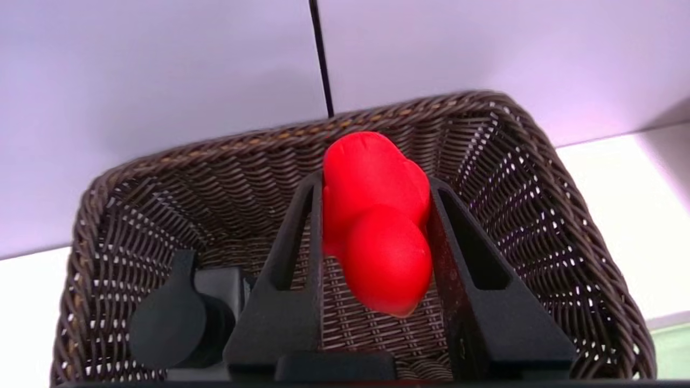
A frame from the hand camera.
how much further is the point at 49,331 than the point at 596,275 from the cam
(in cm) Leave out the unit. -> 10
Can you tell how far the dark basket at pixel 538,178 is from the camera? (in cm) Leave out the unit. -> 22
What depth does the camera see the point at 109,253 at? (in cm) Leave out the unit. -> 21
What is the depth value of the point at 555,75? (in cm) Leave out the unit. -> 24
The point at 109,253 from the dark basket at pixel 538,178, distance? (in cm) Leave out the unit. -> 27
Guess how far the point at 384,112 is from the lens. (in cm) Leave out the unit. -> 23
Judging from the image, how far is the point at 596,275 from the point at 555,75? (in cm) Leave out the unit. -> 14
